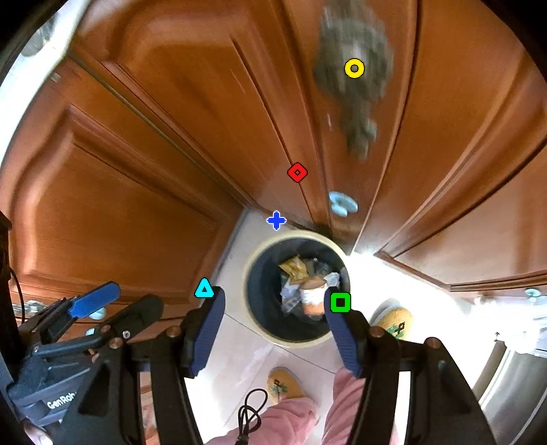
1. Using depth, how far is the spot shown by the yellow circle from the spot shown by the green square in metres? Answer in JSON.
{"value_m": 0.118}
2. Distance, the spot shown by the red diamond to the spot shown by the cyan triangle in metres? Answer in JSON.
{"value_m": 0.532}
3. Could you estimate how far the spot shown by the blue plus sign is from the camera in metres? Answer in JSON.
{"value_m": 0.665}
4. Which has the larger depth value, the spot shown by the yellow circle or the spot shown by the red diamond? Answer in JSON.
{"value": "spot shown by the red diamond"}
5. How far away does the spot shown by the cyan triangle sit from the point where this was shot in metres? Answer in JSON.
{"value_m": 0.637}
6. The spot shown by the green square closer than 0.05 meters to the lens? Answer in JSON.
{"value": false}
